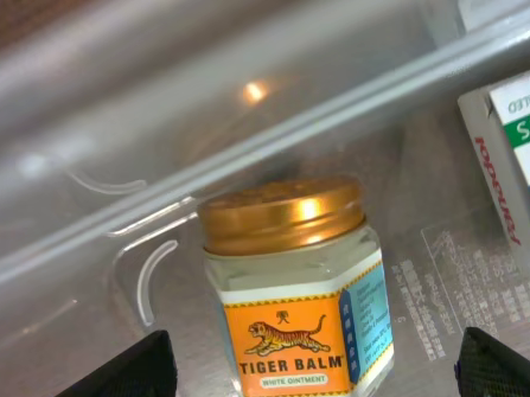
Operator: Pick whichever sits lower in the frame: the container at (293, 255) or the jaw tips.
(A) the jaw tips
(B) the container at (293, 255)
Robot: A
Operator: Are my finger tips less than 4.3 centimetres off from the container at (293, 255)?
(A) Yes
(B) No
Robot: A
